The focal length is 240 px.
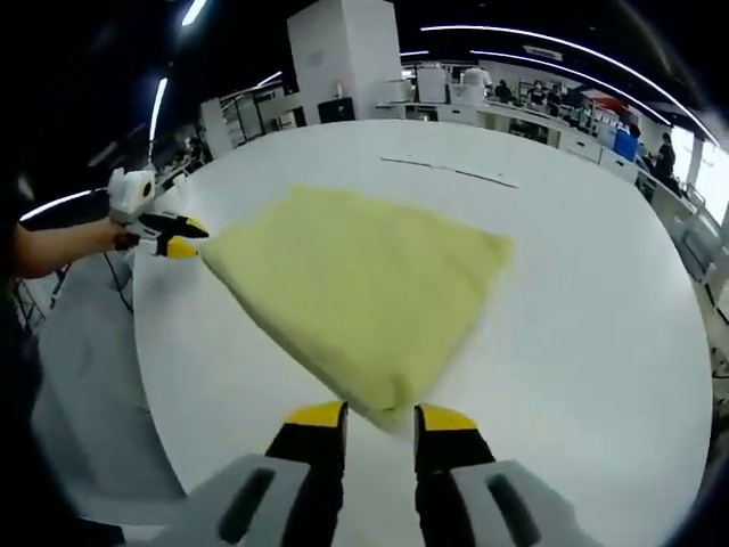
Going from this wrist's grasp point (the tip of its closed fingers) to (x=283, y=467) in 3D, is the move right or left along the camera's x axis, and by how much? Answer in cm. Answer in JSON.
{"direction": "left", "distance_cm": 4.0}

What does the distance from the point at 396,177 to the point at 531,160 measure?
1.220 feet

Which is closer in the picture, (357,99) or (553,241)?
(553,241)

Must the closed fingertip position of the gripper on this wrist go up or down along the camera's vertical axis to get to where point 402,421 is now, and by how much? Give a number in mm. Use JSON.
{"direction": "down", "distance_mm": 25}

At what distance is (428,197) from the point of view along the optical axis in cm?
32.1

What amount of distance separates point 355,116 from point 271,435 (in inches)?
112.87

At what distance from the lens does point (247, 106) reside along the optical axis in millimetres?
3660

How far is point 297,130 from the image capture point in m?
1.12

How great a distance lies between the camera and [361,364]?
6.50 inches

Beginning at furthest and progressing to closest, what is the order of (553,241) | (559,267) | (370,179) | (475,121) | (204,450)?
1. (475,121)
2. (370,179)
3. (553,241)
4. (559,267)
5. (204,450)

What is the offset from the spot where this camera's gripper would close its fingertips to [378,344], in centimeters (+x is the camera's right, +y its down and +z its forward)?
(-0.9, -1.7, 4.6)

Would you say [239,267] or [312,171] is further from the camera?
[312,171]

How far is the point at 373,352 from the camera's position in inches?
6.70

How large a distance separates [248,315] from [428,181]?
330 mm

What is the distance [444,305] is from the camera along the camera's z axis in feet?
0.61

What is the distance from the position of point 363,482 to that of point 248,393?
4.23 inches

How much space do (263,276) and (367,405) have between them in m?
0.18

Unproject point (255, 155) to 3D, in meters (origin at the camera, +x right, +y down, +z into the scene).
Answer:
(-0.515, -0.583, 0.813)

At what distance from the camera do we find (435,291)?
19.8cm

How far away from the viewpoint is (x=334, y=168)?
1.519 ft

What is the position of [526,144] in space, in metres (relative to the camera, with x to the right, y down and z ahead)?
(0.479, -0.471, 0.547)

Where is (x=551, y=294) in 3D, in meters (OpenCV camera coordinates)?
(0.166, 0.003, 0.184)

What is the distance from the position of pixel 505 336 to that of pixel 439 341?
2.13 inches

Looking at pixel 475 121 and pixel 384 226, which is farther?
pixel 475 121

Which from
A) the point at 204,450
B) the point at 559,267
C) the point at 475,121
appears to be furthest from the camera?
the point at 475,121

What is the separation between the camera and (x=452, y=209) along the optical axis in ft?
0.96

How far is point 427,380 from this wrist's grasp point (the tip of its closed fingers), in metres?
0.03
